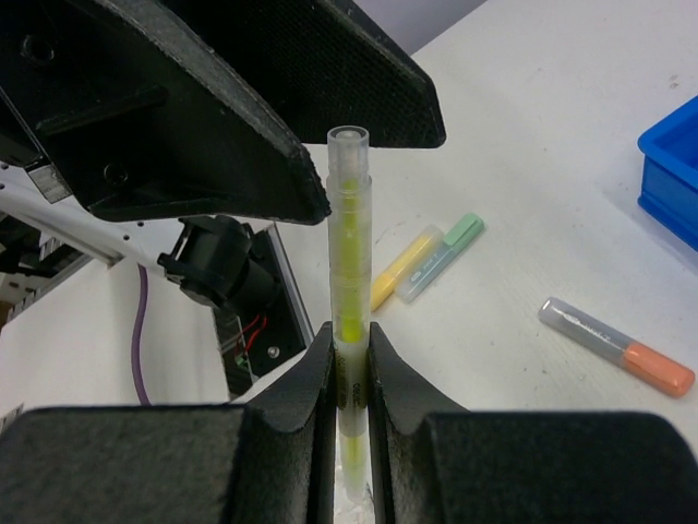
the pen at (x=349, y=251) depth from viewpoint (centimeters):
9.1
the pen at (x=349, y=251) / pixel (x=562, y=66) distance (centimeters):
53.2
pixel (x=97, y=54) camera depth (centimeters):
8.4
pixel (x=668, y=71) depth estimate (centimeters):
43.6
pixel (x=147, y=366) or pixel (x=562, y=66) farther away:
pixel (x=147, y=366)
